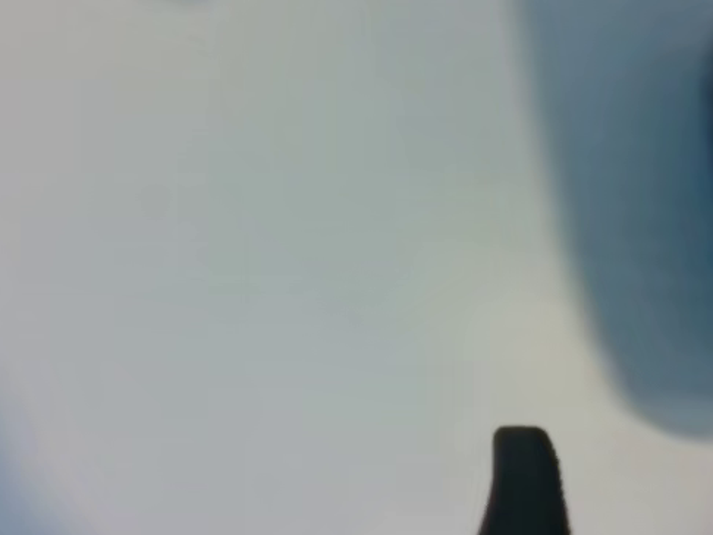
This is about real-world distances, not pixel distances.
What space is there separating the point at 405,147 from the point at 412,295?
0.049 meters

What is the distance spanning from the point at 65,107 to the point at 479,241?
12.5 centimetres

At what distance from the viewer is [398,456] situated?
27.0 centimetres

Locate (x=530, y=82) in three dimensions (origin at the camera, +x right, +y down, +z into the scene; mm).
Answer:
(51, -54, 216)

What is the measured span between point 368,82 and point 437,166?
0.033 m

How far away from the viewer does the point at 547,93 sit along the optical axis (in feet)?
0.713

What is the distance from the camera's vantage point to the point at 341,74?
8.32 inches

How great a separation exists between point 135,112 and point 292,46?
0.047m

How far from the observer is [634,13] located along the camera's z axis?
0.210 meters

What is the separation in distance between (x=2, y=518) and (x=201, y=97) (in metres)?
0.159

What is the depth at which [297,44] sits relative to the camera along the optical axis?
207mm

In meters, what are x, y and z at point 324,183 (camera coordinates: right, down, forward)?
(-0.009, -0.025, 0.225)

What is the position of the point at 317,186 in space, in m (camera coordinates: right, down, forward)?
(-0.012, -0.024, 0.225)

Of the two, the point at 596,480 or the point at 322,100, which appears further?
the point at 596,480

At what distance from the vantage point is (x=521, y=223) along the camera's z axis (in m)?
0.234

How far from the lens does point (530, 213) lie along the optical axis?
233 millimetres

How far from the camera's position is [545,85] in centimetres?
21.6

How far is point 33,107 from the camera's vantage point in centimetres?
21.1

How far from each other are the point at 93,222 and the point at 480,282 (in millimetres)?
119

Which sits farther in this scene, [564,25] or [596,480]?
[596,480]
